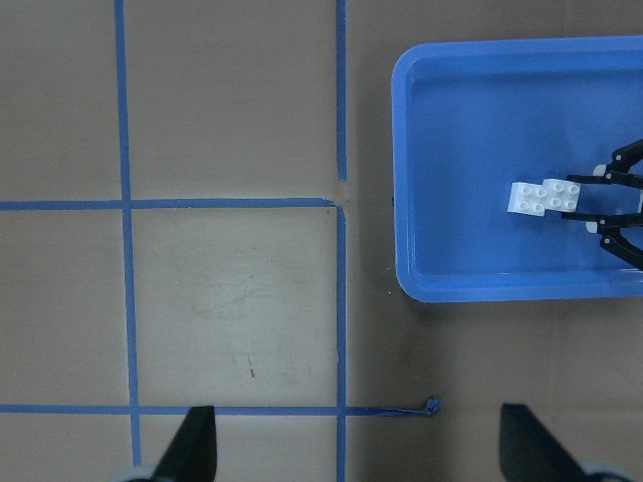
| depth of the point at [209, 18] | 50.3 centimeters |
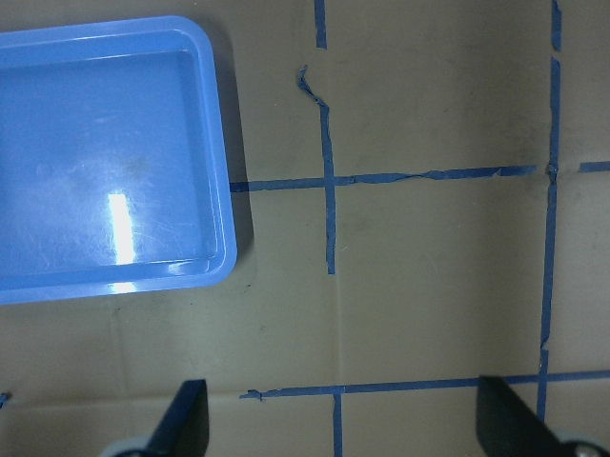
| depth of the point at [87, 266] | 48.4 centimeters |
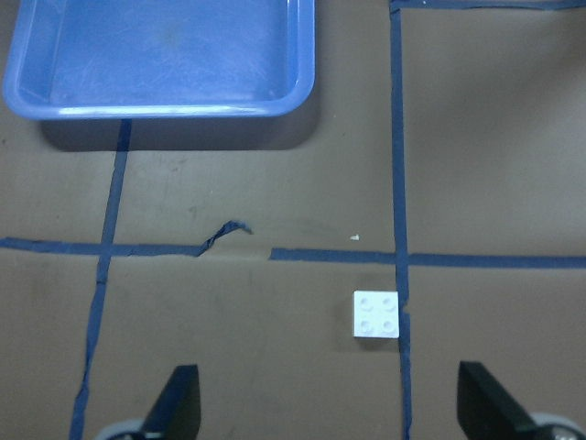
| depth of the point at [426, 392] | 30.7 centimeters |
